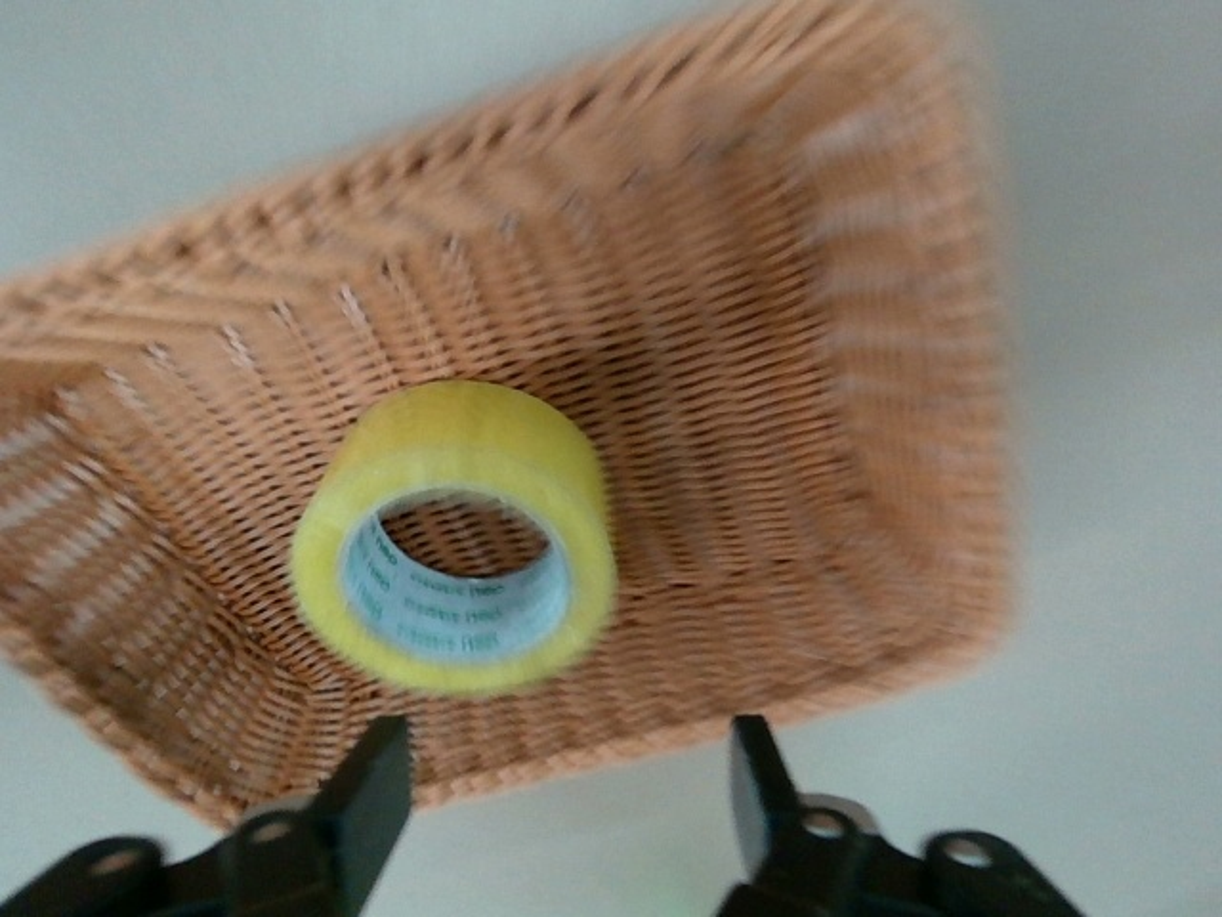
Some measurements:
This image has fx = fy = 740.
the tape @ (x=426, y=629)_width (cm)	10.3
